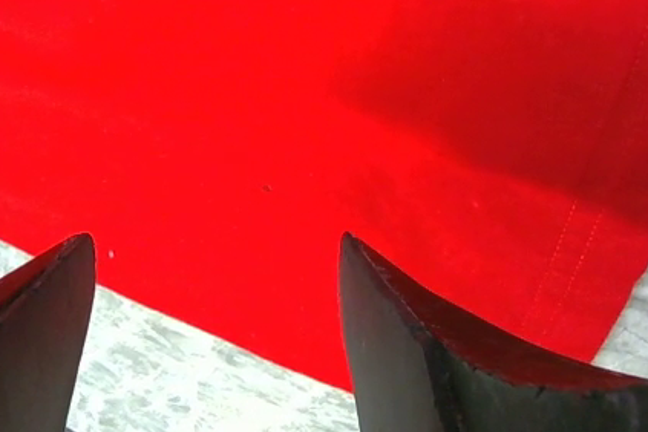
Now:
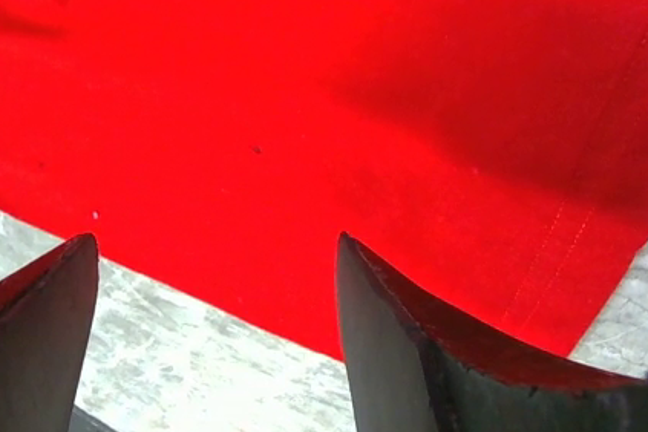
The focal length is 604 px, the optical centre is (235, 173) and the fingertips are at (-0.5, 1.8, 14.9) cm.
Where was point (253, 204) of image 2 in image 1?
[259, 237]
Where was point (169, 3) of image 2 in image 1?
[174, 47]
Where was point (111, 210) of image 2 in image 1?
[119, 245]
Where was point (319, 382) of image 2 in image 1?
[325, 412]
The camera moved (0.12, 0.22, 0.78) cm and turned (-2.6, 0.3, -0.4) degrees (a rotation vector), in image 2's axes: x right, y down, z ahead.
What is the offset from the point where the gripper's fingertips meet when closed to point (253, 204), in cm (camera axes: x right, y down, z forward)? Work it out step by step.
In image 1: (259, 237)
Lens distortion: small
Without the rotation = (259, 237) rotated by (2.6, -0.3, 0.4) degrees = (255, 210)
Parallax in y = 210 - 204 = 6 px, too small to triangulate
Depth by eye ≈ 22.0 cm
Right of the camera = (x - centre x) · depth / focal length = (253 - 235) · 22.0 / 604 = 0.7 cm
Down from the camera = (y - centre y) · depth / focal length = (204 - 173) · 22.0 / 604 = 1.1 cm
Offset = (right, down, depth) - fingertips = (0.7, 1.1, 22.0) - (-0.5, 1.8, 14.9) = (1.2, -0.7, 7.1) cm
Between the fingers? no
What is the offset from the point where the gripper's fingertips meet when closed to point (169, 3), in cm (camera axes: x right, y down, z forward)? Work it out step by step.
In image 1: (174, 47)
Lens distortion: small, but the shift is too small to rely on once the turn is undone
Depth by eye ≈ 18.6 cm
Right of the camera = (x - centre x) · depth / focal length = (169 - 235) · 18.6 / 604 = -2.0 cm
Down from the camera = (y - centre y) · depth / focal length = (3 - 173) · 18.6 / 604 = -5.2 cm
Offset = (right, down, depth) - fingertips = (-2.0, -5.2, 18.6) - (-0.5, 1.8, 14.9) = (-1.5, -7.0, 3.7) cm
Between the fingers? no
